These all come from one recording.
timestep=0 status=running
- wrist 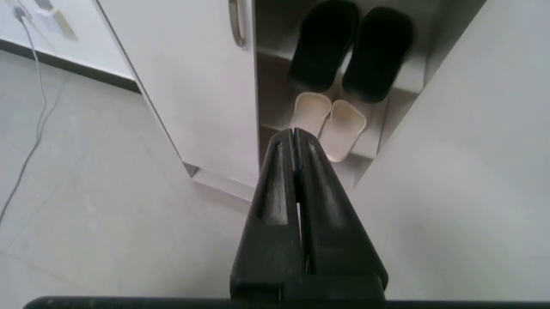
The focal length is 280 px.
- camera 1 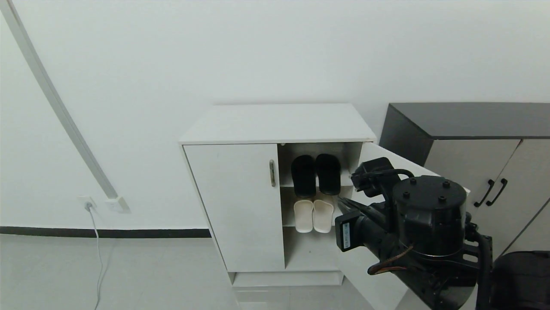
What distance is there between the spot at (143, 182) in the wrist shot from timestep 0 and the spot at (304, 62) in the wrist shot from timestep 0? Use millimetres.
821
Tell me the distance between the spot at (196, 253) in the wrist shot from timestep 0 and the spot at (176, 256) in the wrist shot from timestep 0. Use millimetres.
71
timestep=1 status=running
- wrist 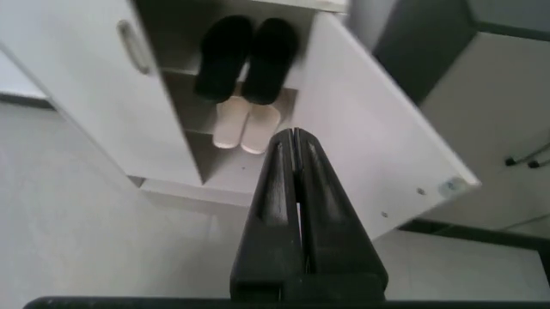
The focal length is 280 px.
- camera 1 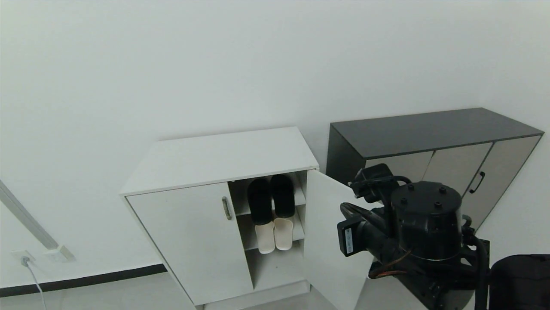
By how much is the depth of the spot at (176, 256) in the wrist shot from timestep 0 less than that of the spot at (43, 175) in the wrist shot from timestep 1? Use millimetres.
172
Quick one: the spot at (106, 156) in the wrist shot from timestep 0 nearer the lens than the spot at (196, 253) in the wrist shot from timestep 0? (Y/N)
N.
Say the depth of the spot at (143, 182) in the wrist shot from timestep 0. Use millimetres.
1057
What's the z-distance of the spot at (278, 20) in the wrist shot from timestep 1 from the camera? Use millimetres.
609
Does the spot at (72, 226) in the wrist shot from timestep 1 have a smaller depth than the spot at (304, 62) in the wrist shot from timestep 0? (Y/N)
N.
